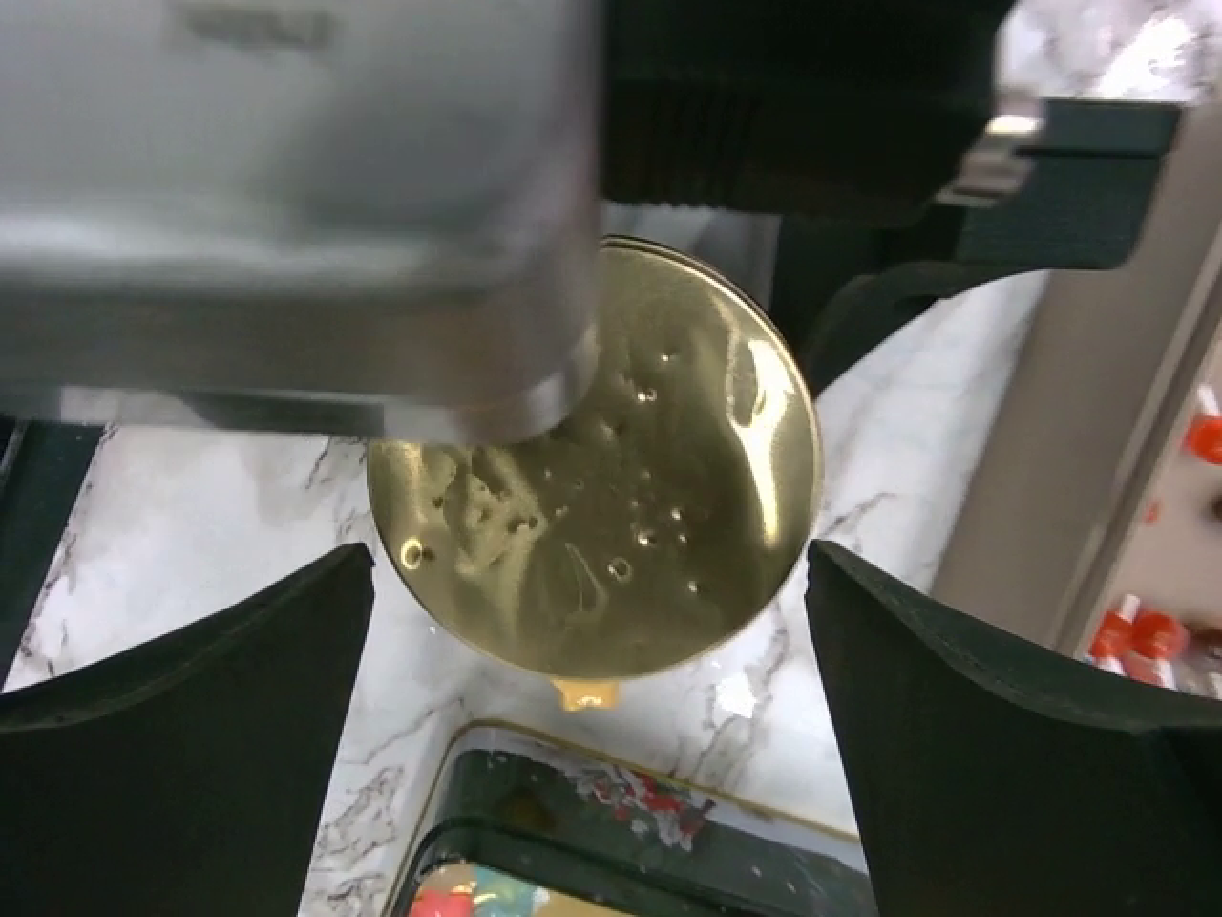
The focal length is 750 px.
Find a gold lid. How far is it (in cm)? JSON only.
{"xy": [608, 545], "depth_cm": 14.0}
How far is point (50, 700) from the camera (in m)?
0.077
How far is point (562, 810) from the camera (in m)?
0.199
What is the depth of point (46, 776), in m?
0.066
